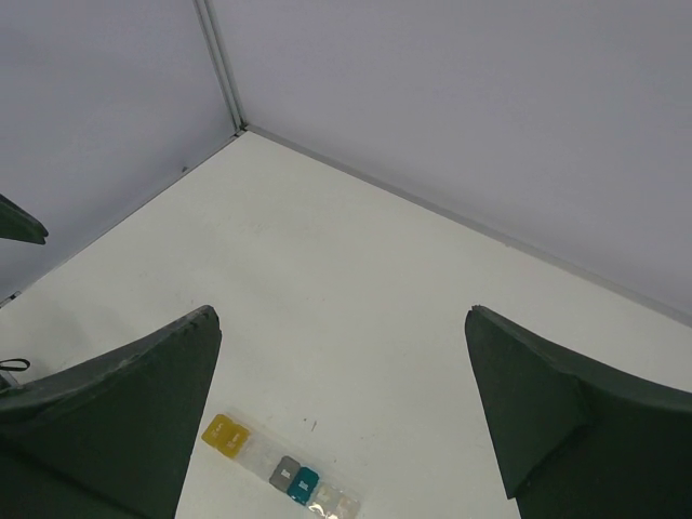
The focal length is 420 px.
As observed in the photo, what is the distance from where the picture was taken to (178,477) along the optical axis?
0.368 ft

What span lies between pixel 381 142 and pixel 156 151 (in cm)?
53.1

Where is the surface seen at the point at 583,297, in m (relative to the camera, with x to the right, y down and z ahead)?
(0.397, 0.059, 0.704)

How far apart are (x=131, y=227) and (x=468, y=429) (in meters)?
0.758

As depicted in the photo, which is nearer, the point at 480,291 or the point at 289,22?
the point at 480,291

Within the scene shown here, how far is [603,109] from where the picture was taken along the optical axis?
555 mm

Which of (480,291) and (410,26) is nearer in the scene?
(410,26)

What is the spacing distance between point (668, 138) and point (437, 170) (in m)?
0.363

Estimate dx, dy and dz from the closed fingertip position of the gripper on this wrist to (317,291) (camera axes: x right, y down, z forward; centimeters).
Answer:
(-5.2, 3.4, 60.0)

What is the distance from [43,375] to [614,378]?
32.59 inches

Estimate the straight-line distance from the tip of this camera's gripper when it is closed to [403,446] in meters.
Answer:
0.496

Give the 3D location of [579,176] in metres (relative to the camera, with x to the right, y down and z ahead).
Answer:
(0.353, -0.131, 0.638)

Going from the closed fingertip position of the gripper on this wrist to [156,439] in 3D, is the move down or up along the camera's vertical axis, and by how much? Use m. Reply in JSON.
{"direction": "down", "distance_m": 0.024}

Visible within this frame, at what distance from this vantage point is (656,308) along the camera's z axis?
2.239ft

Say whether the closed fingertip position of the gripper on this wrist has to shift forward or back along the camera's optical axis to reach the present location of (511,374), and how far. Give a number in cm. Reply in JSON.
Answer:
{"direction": "back", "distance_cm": 4.2}

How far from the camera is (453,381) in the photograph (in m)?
0.630

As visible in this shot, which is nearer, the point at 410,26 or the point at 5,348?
the point at 410,26

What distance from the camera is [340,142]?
0.924 meters

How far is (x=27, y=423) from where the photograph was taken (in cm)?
5.9

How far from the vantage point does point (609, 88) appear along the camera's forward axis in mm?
534

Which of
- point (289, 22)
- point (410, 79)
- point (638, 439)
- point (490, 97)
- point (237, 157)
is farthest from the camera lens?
point (237, 157)

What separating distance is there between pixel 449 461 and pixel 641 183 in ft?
1.545

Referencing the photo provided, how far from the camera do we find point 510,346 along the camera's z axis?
10.8 cm

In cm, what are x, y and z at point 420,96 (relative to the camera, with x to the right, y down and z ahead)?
(12.4, -28.5, 72.0)

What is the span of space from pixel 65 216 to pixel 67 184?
7.2 cm

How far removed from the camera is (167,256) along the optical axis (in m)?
0.824

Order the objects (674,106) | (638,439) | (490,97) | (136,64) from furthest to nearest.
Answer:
(136,64) → (490,97) → (674,106) → (638,439)
